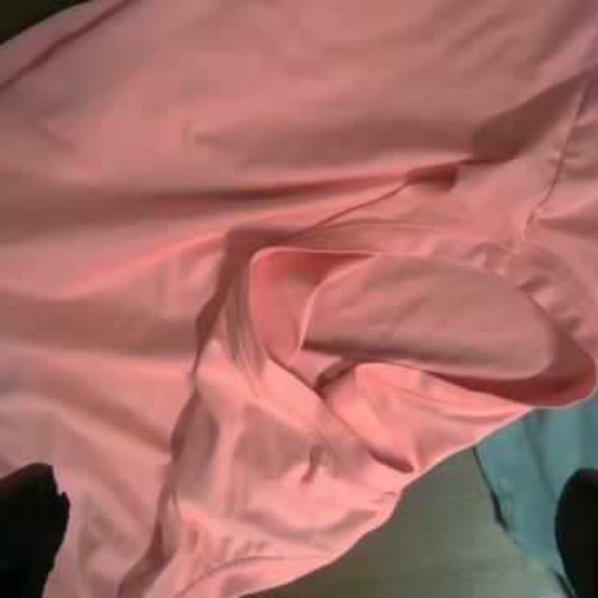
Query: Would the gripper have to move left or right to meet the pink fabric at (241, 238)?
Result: Left!
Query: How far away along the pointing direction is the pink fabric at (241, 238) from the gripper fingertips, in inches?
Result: About 9.7 in along the axis.
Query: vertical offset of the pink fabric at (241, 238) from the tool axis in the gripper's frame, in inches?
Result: Move the gripper 1.3 in down.
